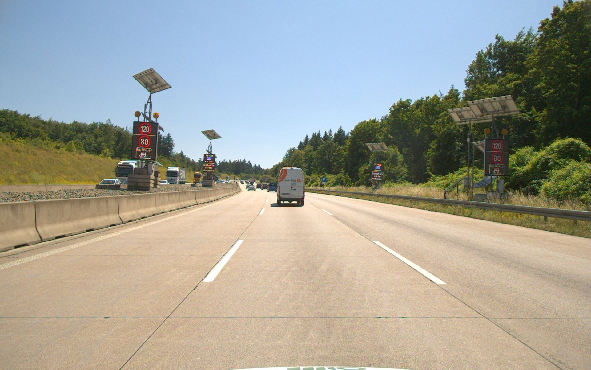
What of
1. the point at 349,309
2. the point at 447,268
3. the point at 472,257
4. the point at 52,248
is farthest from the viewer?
the point at 52,248

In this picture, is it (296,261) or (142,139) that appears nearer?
(296,261)

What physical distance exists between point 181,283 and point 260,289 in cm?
128

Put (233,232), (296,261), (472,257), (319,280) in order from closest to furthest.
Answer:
1. (319,280)
2. (296,261)
3. (472,257)
4. (233,232)

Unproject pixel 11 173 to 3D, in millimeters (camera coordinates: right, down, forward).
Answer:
(-34238, -934, 58911)

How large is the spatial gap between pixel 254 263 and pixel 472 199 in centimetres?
2145

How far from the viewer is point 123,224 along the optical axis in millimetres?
18818

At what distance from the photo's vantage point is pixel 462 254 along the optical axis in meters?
11.3

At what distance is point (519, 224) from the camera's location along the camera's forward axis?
2004 cm

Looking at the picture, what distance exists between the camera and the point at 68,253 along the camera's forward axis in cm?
1113

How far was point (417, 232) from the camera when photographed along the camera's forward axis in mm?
16459

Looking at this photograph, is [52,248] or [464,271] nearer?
[464,271]

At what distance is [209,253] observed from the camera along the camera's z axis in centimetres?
1121

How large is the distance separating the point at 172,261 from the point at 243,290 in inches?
128

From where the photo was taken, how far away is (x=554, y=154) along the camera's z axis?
28.6m

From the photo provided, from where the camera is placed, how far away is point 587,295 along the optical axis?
709 centimetres

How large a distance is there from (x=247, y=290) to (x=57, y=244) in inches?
301

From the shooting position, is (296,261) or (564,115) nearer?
(296,261)

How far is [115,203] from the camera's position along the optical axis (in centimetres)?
1842

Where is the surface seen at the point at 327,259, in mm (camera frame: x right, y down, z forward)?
(568, 1531, 10385)

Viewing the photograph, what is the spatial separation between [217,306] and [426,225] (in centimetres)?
1457

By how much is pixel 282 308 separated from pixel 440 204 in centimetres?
2621

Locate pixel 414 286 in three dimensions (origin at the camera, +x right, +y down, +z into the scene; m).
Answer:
(1.77, 1.55, 7.72)
